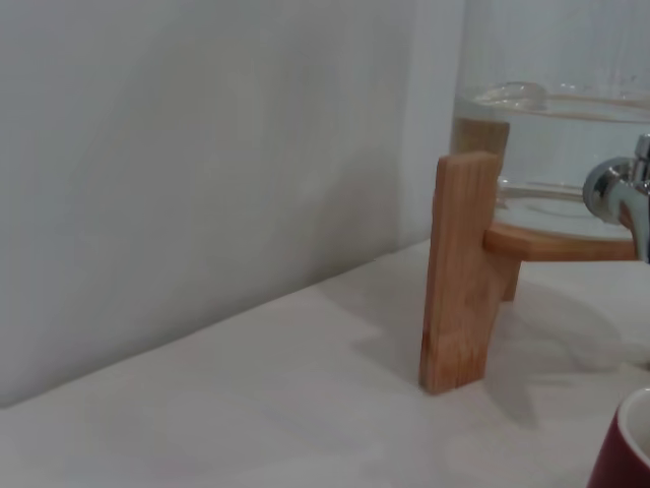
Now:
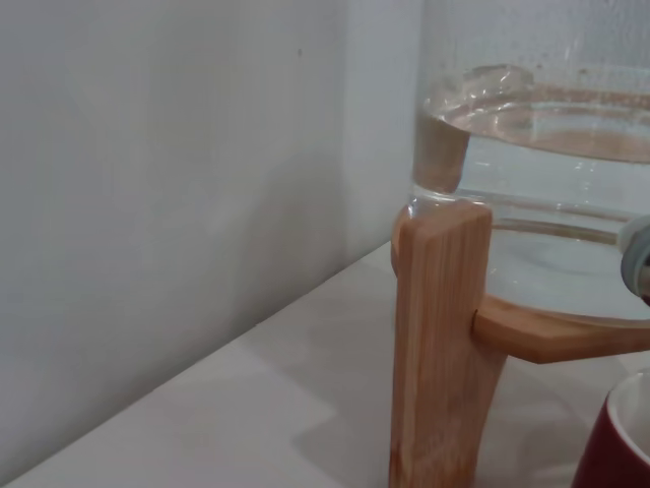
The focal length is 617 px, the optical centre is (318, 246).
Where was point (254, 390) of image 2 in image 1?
[322, 317]
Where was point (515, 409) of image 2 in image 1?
[522, 341]
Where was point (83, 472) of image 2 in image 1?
[201, 349]
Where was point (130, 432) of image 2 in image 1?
[232, 331]
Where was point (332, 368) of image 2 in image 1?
[382, 309]
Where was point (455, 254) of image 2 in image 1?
[472, 182]
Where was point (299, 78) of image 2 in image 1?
[371, 93]
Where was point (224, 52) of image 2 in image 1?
[321, 67]
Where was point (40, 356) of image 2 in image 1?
[179, 264]
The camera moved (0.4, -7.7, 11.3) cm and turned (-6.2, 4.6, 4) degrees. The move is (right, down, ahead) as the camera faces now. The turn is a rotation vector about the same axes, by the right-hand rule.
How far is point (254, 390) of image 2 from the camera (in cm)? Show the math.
Same point in image 1: (322, 317)
Lens distortion: small
With the camera's turn undone = (322, 317) rotated by (6.2, -4.6, -4) degrees = (275, 251)
Disparity in y = 251 − 390 = -139 px
Pixels from centre = 251 − 246 = 5 px
Depth = (focal length × move down − pixels from centre × move ahead) / disparity = (617 × (-7.7) − 5 × 11.3) / (-139) = (-4750.9 − 56.5) / (-139) = -4807.4 / (-139) = 34.6 cm
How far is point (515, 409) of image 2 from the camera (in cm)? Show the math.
Same point in image 1: (522, 341)
Lens distortion: small
With the camera's turn undone = (522, 341) rotated by (6.2, -4.6, -4) degrees = (470, 260)
Disparity in y = 260 − 409 = -149 px
Pixels from centre = 260 − 246 = 14 px
Depth = (focal length × move down − pixels from centre × move ahead) / disparity = (617 × (-7.7) − 14 × 11.3) / (-149) = (-4750.9 − 158.2) / (-149) = -4909.1 / (-149) = 32.9 cm
